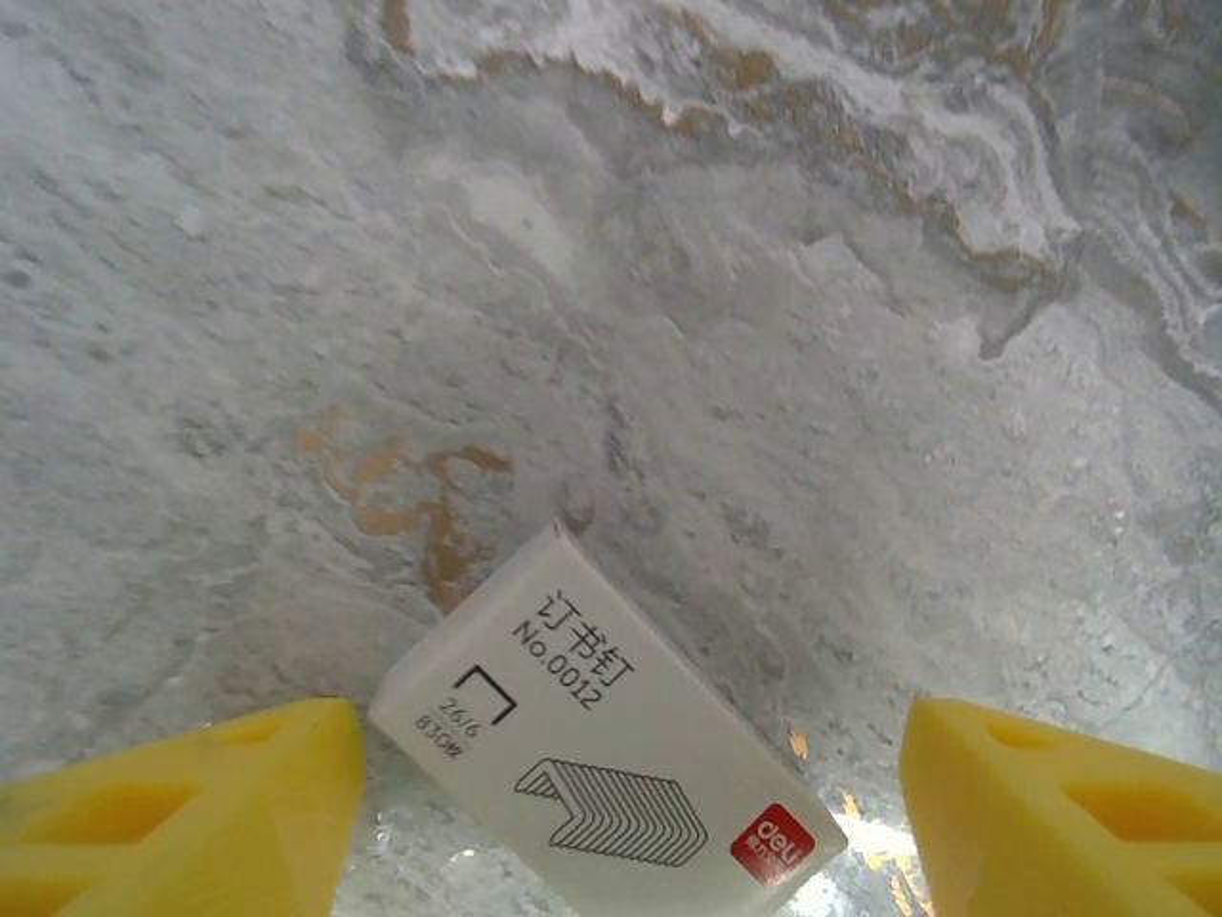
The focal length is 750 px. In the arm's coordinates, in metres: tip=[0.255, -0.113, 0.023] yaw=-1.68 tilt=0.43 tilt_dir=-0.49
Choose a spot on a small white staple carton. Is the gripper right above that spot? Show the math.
Small white staple carton: pixel (611, 763)
Where the gripper would land: (630, 741)
Error right in the picture ≈ -0.003 m
Error up in the picture ≈ 0.001 m
Picture right, in the arm's axes = (cos(yaw), sin(yaw)) = (cos(-1.68), sin(-1.68)) = (-0.109, -0.994)
Picture up, in the arm's axes = (-sin(yaw), cos(yaw)) = (0.994, -0.109)
Move = error right × picture right + error up × picture up = -0.003 × (-0.109, -0.994) + 0.001 × (0.994, -0.109) = (0.001, 0.003) m
New position = tip + move = (0.255, -0.113) + (0.001, 0.003) = (0.256, -0.110) m
Length of the move = √(0.001² + 0.003²) = 0.003 m
Lined up (within 0.02 m)? 0.003 < 0.02, so yes
